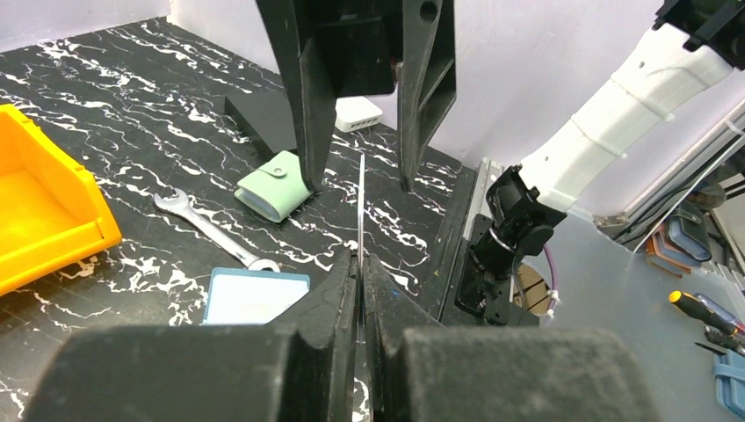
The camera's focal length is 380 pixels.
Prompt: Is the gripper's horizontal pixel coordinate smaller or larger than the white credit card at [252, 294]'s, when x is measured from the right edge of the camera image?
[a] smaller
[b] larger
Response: [a]

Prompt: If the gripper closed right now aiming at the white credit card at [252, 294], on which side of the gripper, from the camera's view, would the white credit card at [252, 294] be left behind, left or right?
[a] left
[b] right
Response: [a]

